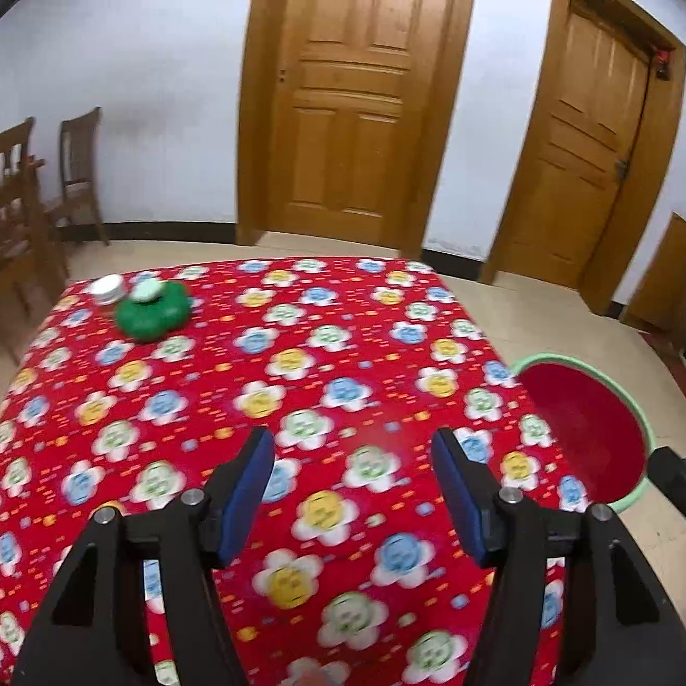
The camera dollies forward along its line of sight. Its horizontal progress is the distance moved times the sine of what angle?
Approx. 49 degrees.

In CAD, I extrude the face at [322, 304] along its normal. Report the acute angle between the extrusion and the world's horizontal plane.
Approx. 90 degrees.

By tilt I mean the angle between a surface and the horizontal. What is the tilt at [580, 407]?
Approx. 88 degrees.

